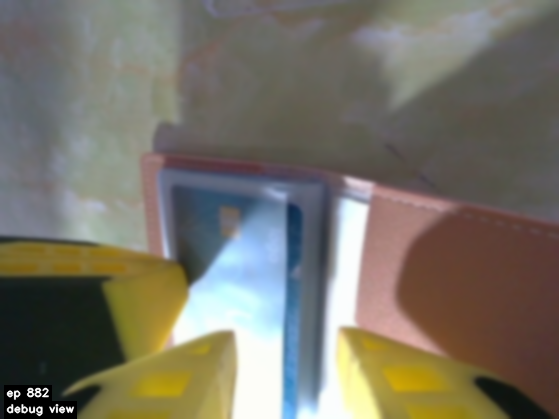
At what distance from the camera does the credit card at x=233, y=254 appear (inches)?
4.7 inches

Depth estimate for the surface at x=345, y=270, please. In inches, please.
4.4 inches

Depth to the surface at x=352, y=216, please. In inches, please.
4.2 inches

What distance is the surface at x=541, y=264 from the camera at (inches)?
3.3 inches

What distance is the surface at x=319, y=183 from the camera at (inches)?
4.1 inches

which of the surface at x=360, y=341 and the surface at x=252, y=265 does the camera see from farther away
the surface at x=252, y=265

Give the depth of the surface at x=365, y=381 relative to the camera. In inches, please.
2.5 inches

